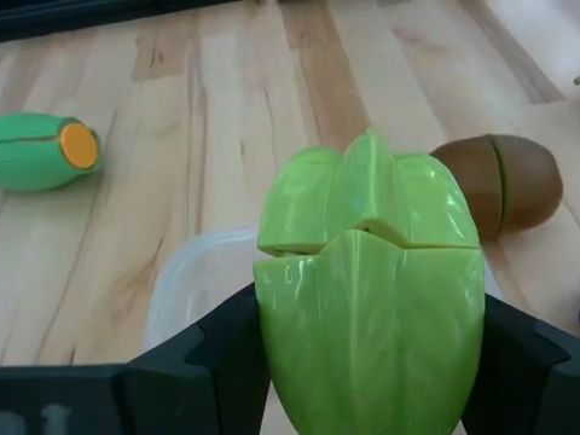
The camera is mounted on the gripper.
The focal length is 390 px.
Query: Please give distance of the light green star fruit at x=370, y=278 from pixel x=351, y=128.
Result: approx. 8.1 inches
Query: Tell me the distance between the camera and pixel x=256, y=340.
Result: approx. 3.1 inches
Query: Tell me the distance between the camera and the light green star fruit at x=370, y=278.
Result: approx. 2.8 inches
Query: Please tell me the depth of pixel x=558, y=139 as seen from the camera.
Result: approx. 9.1 inches
Query: For this image, determine the depth of pixel x=515, y=340.
Result: approx. 2.5 inches
Query: Estimate the distance from the camera to pixel x=351, y=128.
Result: approx. 10.3 inches
Query: Using depth, how far is pixel x=535, y=90 from pixel x=558, y=139?
Result: approx. 1.9 inches
